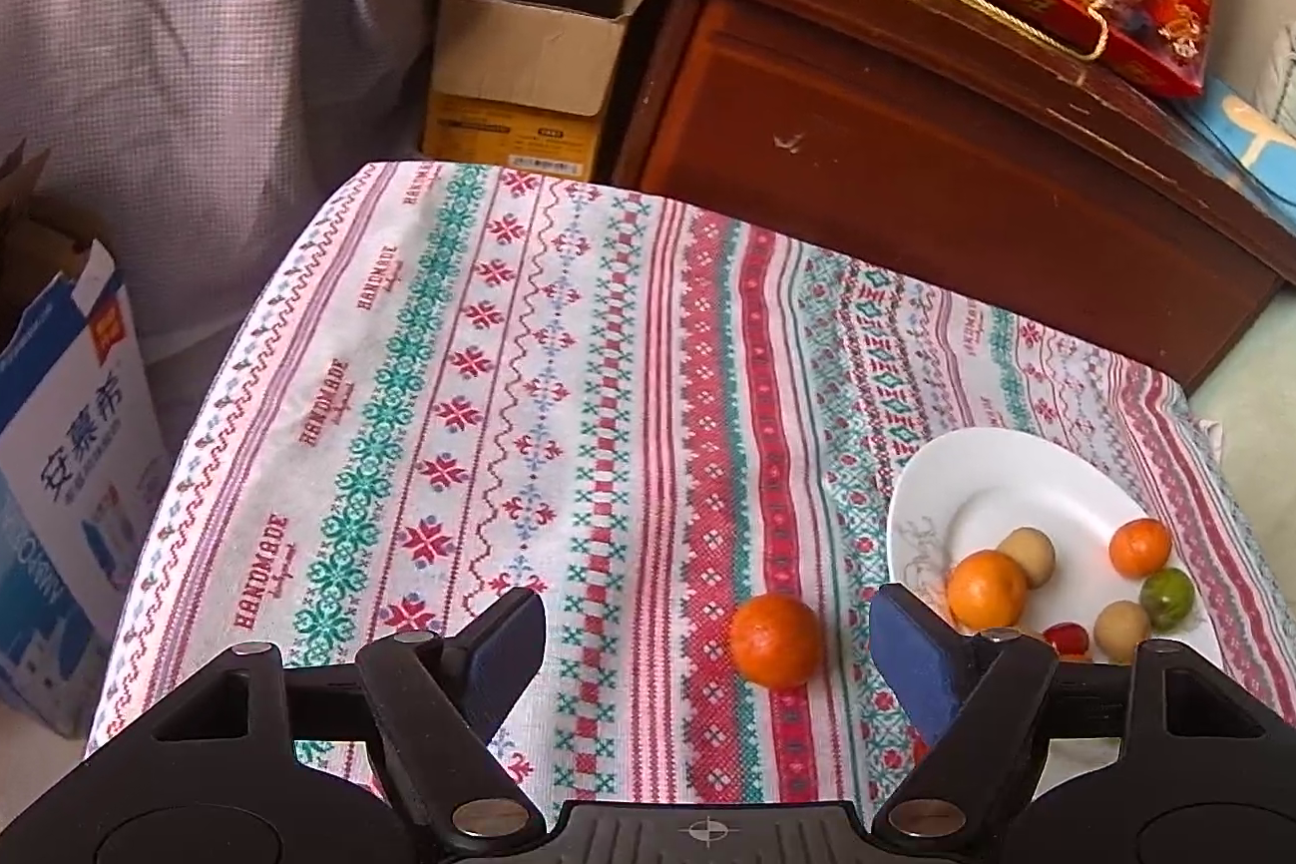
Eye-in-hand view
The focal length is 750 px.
Q: If the white plate at 984,482 stays put, which way does the orange at 778,648 go to reach it, right or left? Format: JSON
A: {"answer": "right"}
Q: So in this shot, is the striped patterned cloth at 646,410 right or left of the white plate at 984,482? Format: JSON
A: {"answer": "left"}
Q: To end up at the orange at 778,648, does the white plate at 984,482 have to move farther from the camera or closer to it? Format: JSON
A: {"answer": "closer"}
